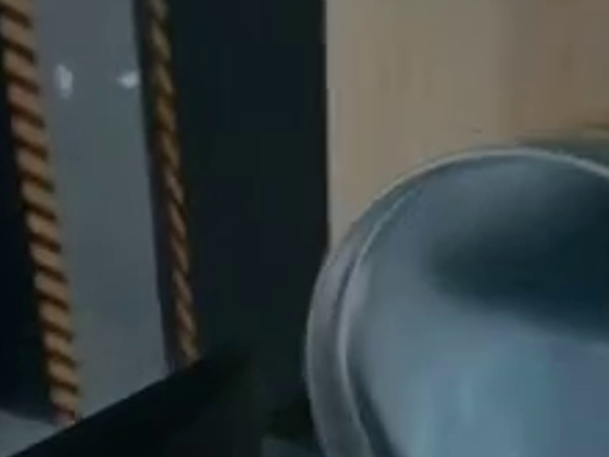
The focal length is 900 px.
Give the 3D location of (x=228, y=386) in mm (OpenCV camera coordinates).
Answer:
(-7, 16, 92)

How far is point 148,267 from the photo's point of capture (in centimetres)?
179.4

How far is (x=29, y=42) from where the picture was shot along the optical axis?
72.37 inches

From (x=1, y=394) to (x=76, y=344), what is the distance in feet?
1.018

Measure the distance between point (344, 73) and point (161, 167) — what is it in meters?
1.506

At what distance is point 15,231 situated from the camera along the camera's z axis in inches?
78.58

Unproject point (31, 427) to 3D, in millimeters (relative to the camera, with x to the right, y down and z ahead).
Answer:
(-588, 444, 2142)

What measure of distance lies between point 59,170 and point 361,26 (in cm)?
171.8

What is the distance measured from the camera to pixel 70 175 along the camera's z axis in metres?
1.860

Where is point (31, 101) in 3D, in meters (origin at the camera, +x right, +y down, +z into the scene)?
(-0.510, -0.246, 1.872)

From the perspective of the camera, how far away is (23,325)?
6.774ft

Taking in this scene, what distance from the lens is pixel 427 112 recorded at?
21.5cm

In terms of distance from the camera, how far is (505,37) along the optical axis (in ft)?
0.653

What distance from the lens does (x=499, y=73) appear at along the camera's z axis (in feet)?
0.662

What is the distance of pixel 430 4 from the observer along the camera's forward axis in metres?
0.209
